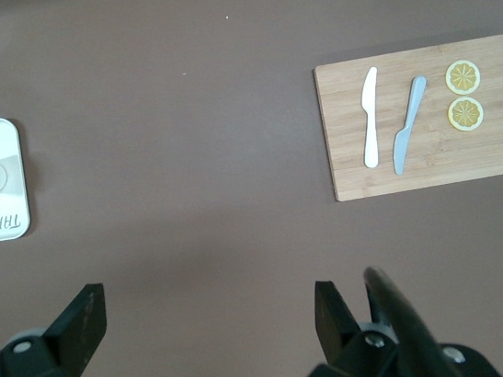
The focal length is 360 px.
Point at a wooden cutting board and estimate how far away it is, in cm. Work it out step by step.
Pixel: (444, 155)
Edge pixels: (409, 51), (432, 185)
Size in pixels = √((432 - 409)² + (185 - 51)²) = 136 px
Physical size ≈ 23.7 cm
Depth = focal length × physical size / size in pixels = 360 × 23.7 / 136 = 62.7 cm
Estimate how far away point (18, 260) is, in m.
0.647
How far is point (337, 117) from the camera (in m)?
0.621
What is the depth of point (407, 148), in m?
0.615
